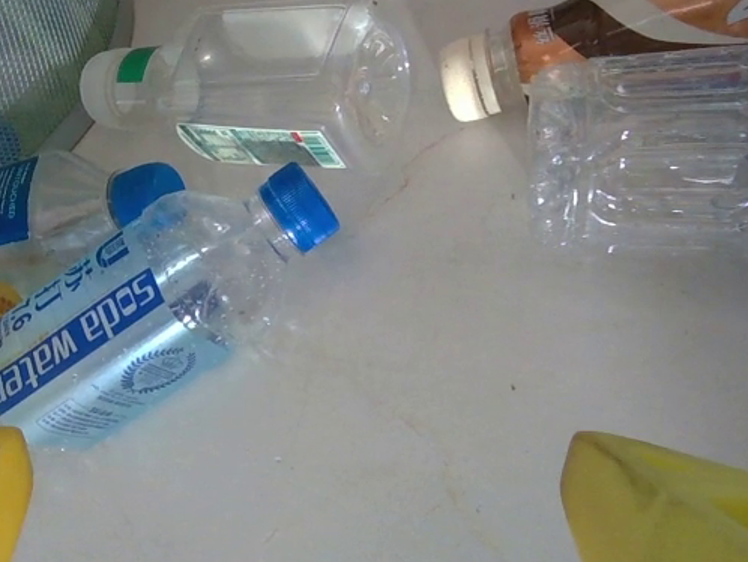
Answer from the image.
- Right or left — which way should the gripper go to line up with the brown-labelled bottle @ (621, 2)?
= right
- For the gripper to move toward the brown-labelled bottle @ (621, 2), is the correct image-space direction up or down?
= up
